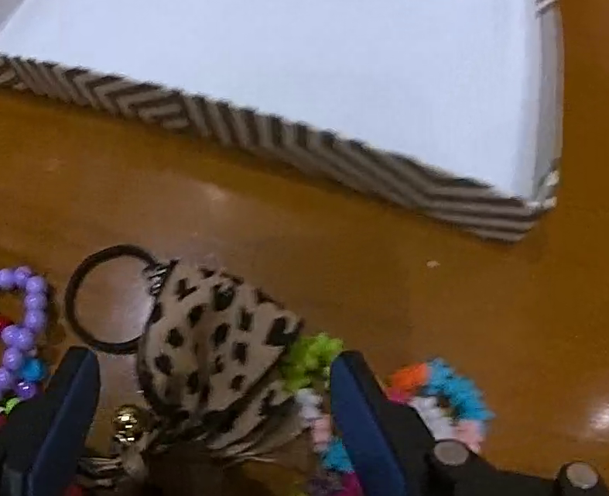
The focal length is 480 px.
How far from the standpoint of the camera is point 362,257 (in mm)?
187

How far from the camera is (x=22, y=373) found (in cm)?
15.7

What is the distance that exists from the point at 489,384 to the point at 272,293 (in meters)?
0.092

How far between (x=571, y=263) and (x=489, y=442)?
84 millimetres

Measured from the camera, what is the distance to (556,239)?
0.623ft

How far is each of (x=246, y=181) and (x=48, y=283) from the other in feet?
0.318

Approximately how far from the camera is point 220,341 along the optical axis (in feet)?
0.485

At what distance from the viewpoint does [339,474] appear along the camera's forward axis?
0.147 metres

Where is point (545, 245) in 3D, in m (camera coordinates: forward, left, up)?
(0.189, -0.106, 0.001)

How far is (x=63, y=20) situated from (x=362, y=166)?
0.690 feet

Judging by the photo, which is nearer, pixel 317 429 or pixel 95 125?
pixel 317 429

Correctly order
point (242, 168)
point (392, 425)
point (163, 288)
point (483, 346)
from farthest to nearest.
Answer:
point (242, 168)
point (483, 346)
point (163, 288)
point (392, 425)

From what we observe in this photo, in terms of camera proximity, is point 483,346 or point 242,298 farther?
point 483,346

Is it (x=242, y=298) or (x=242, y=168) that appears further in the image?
(x=242, y=168)

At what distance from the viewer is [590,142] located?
210mm

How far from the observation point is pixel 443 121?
0.686 ft

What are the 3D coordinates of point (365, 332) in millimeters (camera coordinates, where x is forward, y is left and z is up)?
(176, -23, -31)

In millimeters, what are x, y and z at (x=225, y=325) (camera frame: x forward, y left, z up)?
(147, 24, -24)

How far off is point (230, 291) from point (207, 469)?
0.184ft

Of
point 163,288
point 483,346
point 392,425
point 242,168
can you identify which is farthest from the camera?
point 242,168

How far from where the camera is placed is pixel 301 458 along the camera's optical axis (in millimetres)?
157

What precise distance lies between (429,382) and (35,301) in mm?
154

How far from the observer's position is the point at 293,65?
221 mm
